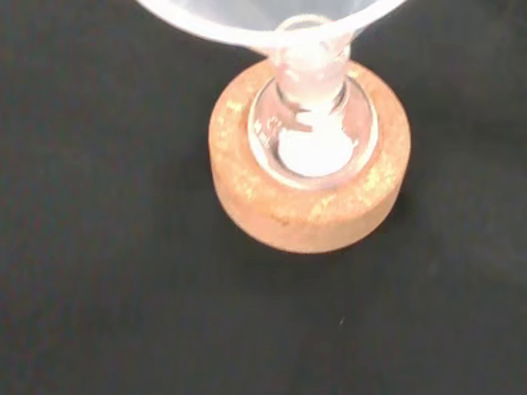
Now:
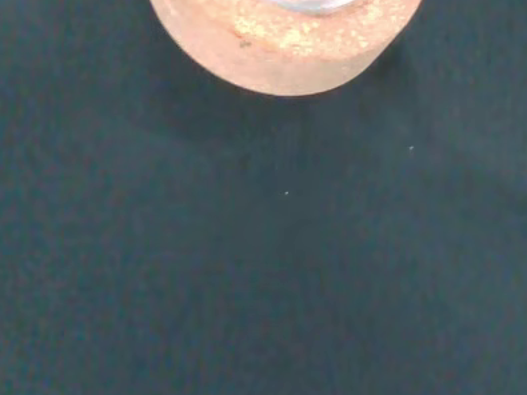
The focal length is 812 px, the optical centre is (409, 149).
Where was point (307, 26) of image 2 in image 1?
[325, 200]
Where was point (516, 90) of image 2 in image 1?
[510, 205]
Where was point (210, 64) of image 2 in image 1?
[270, 242]
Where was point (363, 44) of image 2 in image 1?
[368, 204]
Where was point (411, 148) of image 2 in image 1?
[431, 269]
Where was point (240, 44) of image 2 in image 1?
[282, 224]
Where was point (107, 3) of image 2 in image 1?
[196, 216]
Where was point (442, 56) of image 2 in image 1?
[444, 194]
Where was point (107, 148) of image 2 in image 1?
[209, 316]
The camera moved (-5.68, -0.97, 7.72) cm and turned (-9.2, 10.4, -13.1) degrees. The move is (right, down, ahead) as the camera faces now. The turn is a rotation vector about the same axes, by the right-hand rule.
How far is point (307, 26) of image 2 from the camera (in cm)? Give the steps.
In image 1: (325, 200)
Lens distortion: small
Without the rotation = (325, 200) rotated by (9.2, -10.4, 13.1) degrees = (177, 31)
Parallax in x = 177 − 307 = -130 px
Pixels from centre = 177 − 409 = -232 px
Depth = (focal length × move right − pixels from centre × move ahead) ÷ parallax = (812 × (-5.68) − (-232) × 7.72) ÷ (-130) = (-4612.16 − (-1791.04)) ÷ (-130) = -2821.12 ÷ (-130) = 21.7 cm
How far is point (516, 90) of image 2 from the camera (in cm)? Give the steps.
In image 1: (510, 205)
Lens distortion: small
Without the rotation = (510, 205) rotated by (9.2, -10.4, 13.1) degrees = (363, 80)
Parallax in x = 363 − 516 = -153 px
Pixels from centre = 363 − 409 = -46 px
Depth = (focal length × move right − pixels from centre × move ahead) ÷ parallax = (812 × (-5.68) − (-46) × 7.72) ÷ (-153) = (-4612.16 − (-355.12)) ÷ (-153) = -4257.04 ÷ (-153) = 27.8 cm
